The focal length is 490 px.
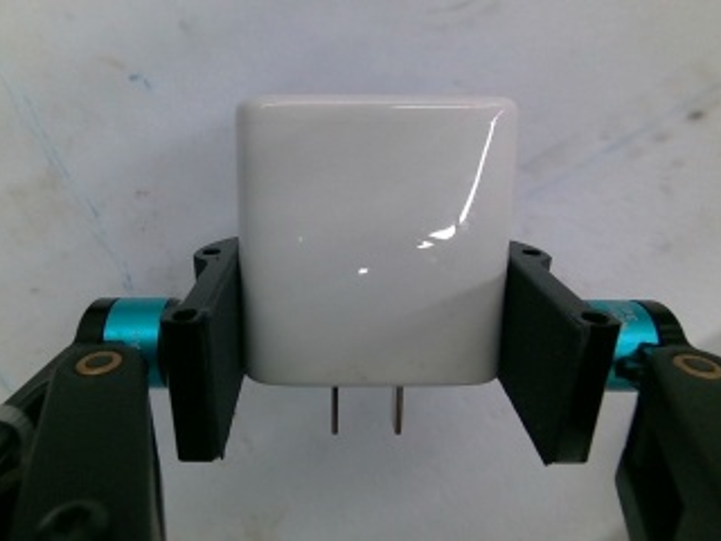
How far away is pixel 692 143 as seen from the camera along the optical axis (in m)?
0.163

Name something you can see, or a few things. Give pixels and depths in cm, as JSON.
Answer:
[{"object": "glossy white charger", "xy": [375, 240], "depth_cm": 8.9}]

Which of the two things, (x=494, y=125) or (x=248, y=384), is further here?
(x=248, y=384)

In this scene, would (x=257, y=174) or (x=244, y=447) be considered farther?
(x=244, y=447)

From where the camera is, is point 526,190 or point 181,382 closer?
point 181,382

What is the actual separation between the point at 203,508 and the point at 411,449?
2.77 inches

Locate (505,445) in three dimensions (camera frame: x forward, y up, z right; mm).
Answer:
(164, -57, 47)

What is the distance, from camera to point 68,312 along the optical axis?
14.6 centimetres

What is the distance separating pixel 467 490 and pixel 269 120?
0.137 m

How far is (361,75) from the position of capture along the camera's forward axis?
150 mm

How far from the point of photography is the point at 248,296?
9.2 centimetres

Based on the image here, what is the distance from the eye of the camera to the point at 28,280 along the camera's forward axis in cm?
14.4

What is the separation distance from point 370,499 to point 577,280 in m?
0.098

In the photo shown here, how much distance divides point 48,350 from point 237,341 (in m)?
0.093

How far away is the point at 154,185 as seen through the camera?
0.480ft

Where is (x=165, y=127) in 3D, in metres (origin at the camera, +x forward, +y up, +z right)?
(0.145, 0.044, -0.060)

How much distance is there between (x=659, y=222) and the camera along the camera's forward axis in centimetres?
16.4

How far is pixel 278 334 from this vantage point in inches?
3.62
